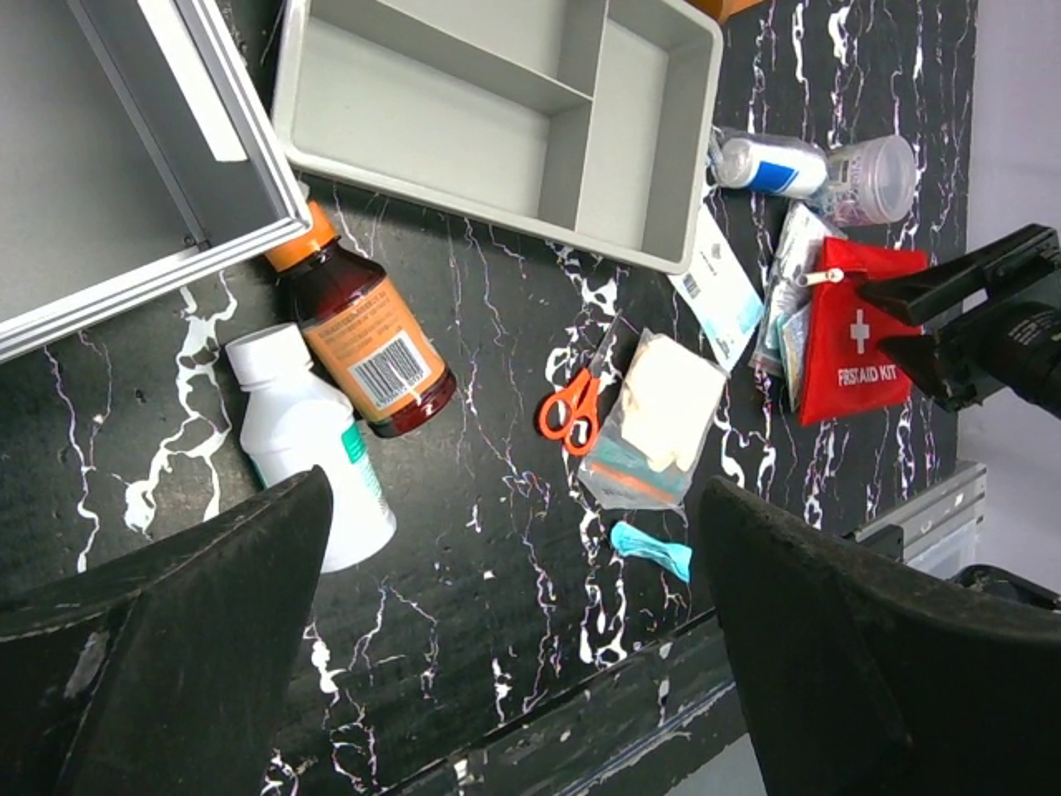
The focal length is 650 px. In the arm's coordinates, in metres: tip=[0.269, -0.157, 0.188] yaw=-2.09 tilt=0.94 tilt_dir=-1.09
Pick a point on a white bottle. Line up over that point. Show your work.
White bottle: at (300, 427)
Going straight down, the gripper lands at: (317, 416)
Error right in the picture ≈ -0.007 m
Error up in the picture ≈ -0.004 m
Picture right, in the arm's axes = (cos(yaw), sin(yaw)) = (cos(-2.09), sin(-2.09)) = (-0.496, -0.868)
Picture up, in the arm's axes = (-sin(yaw), cos(yaw)) = (0.868, -0.496)
Move = error right × picture right + error up × picture up = -0.007 × (-0.496, -0.868) + (-0.004) × (0.868, -0.496) = (0.000, 0.008) m
New position = tip + move = (0.269, -0.157) + (0.000, 0.008) = (0.269, -0.149) m
Length of the move = √(0.000² + 0.008²) = 0.008 m
Lined up before moving (within 0.02 m)? 0.008 < 0.02, so yes
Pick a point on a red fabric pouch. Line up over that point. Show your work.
Red fabric pouch: at (849, 377)
Going straight down, the gripper lands at: (317, 416)
Error right in the picture ≈ 0.426 m
Error up in the picture ≈ -0.005 m (measured in the arm's xy plane; from this camera angle, the point appears above the landing spot)
Picture right, in the arm's axes = (cos(yaw), sin(yaw)) = (cos(-2.09), sin(-2.09)) = (-0.496, -0.868)
Picture up, in the arm's axes = (-sin(yaw), cos(yaw)) = (0.868, -0.496)
Move = error right × picture right + error up × picture up = 0.426 × (-0.496, -0.868) + (-0.005) × (0.868, -0.496) = (-0.216, -0.367) m
New position = tip + move = (0.269, -0.157) + (-0.216, -0.367) = (0.053, -0.524) m
Length of the move = √((-0.216)² + (-0.367)²) = 0.426 m
Lined up before moving (within 0.02 m)? 0.426 ≥ 0.02, so no
